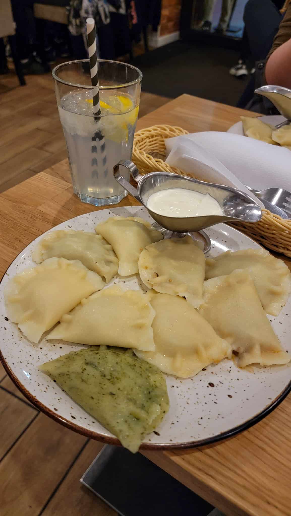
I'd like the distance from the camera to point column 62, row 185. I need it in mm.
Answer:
It's roughly 516 mm from the lens.
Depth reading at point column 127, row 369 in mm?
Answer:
It's about 328 mm away.
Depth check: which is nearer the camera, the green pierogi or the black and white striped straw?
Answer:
Should be the green pierogi.
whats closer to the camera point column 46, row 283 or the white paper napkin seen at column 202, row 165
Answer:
Point column 46, row 283 is nearer.
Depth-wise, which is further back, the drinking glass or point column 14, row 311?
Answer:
The farther one is the drinking glass.
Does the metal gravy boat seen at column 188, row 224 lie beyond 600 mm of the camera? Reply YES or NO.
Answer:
NO
